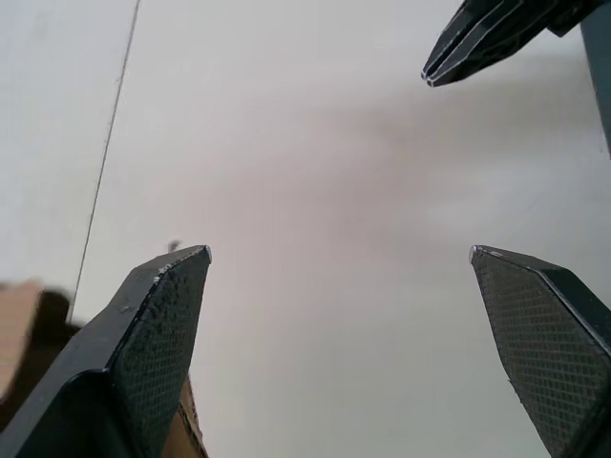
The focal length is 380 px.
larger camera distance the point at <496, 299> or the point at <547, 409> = point at <496, 299>
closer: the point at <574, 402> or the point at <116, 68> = point at <574, 402>
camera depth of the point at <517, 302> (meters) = 0.081
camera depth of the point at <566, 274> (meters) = 0.073
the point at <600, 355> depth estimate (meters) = 0.058
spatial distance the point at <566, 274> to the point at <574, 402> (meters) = 0.023
